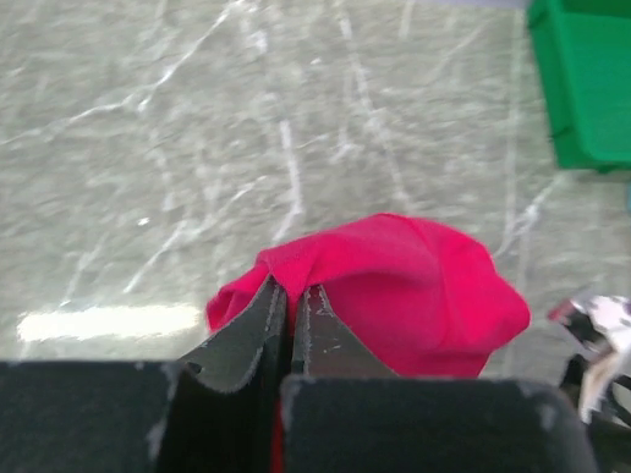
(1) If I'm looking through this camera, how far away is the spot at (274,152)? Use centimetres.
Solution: 48.5 cm
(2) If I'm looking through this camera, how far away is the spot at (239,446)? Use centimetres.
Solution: 5.6 cm
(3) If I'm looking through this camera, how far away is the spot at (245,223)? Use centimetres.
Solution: 46.2 cm
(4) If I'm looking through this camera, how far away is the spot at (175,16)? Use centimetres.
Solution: 50.0 cm
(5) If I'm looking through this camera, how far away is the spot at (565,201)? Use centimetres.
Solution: 54.2 cm
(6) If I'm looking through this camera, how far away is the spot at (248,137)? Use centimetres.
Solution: 48.4 cm
